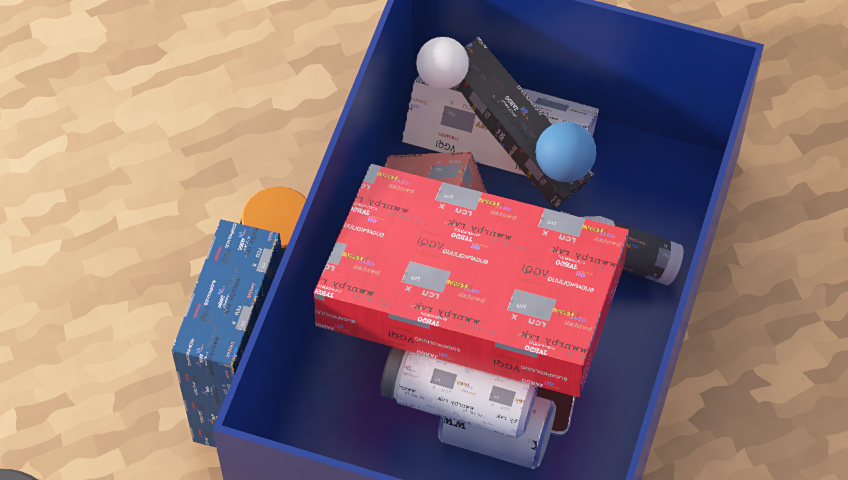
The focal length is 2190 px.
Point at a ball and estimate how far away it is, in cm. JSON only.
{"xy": [442, 63], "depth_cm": 236.1}
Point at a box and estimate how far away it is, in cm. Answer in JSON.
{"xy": [222, 319], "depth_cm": 217.5}
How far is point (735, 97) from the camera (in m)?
2.421
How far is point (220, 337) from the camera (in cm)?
216.5
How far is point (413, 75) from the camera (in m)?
2.575
